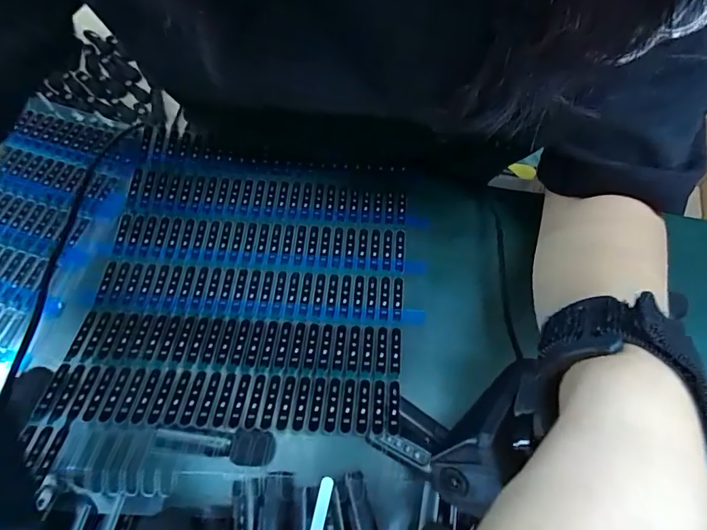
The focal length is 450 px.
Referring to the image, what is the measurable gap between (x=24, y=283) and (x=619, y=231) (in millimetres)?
376

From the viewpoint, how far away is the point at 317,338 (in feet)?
0.977

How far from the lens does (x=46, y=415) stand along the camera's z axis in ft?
0.893

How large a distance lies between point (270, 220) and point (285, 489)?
0.176 meters

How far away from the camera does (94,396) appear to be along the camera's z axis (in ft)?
0.916

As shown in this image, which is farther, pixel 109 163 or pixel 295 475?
pixel 109 163

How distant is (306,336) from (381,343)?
1.93 inches

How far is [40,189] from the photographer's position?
350 mm

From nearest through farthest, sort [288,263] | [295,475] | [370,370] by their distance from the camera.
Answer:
[295,475] < [370,370] < [288,263]

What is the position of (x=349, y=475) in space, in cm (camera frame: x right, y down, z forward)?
(-0.1, 11.5, 25.7)

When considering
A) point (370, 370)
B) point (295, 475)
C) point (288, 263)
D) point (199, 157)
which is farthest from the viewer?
point (199, 157)

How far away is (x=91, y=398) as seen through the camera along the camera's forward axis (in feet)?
0.915

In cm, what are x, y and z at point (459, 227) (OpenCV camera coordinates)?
(7.9, -2.8, 32.7)

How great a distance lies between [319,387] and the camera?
0.277 m

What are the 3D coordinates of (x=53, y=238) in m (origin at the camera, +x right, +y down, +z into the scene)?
(-0.209, -0.020, 0.337)

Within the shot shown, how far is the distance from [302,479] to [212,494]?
4.8 centimetres

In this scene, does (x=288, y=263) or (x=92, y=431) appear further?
(x=288, y=263)

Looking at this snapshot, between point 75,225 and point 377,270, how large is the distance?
218mm

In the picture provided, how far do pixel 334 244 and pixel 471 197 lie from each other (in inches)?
4.25

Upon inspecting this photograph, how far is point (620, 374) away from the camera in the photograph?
115 mm

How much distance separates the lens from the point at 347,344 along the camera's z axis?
295 mm

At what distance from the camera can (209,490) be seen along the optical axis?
10.18 inches
